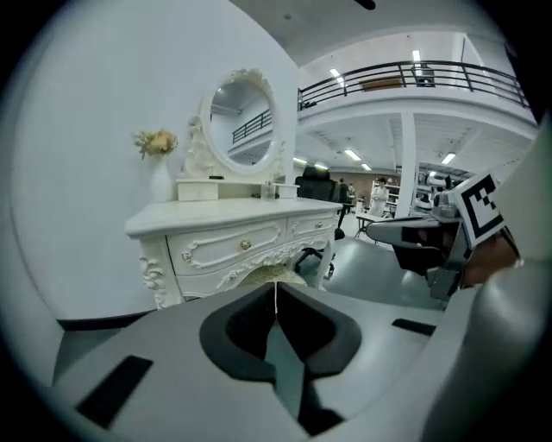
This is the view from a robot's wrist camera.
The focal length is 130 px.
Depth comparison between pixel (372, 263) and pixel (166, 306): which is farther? pixel (372, 263)
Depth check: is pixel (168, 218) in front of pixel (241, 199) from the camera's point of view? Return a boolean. true
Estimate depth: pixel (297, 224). ~22.2 in
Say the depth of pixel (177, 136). ~19.2 in
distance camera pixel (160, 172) ~17.6 in
